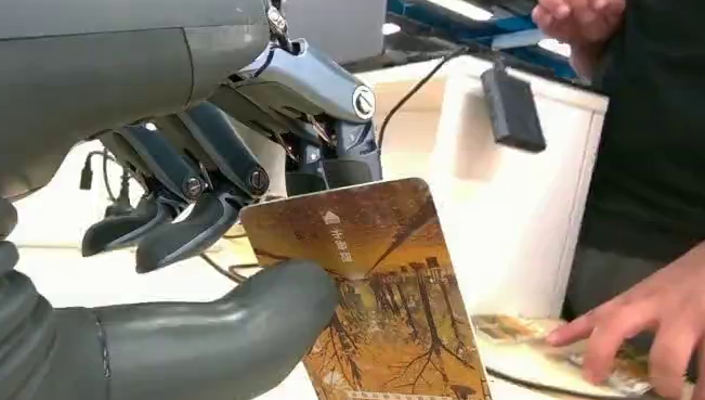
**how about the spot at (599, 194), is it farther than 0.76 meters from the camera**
No.

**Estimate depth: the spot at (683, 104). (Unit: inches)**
17.0 inches.

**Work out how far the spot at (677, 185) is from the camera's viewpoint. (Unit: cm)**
44.0 centimeters.

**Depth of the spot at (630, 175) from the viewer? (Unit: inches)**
18.6 inches.

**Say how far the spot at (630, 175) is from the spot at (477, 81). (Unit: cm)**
19.8 centimeters.

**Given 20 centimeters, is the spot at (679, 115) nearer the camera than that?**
No.

